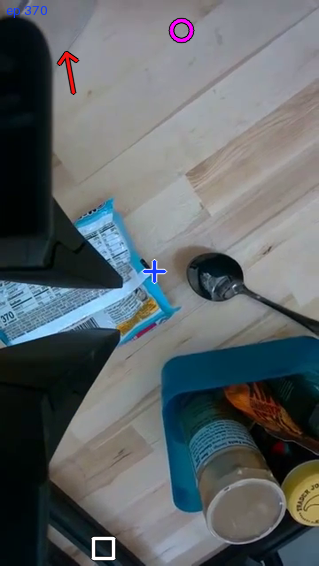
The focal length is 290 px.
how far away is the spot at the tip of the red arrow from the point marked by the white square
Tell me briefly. Around 19.2 inches.
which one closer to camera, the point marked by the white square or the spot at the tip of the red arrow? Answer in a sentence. The spot at the tip of the red arrow is the nearer one.
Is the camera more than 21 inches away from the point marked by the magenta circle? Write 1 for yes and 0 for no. 0
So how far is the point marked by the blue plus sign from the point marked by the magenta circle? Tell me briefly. About 7.6 inches.
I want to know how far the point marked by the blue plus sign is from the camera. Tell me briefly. Somewhere near 10.6 inches.
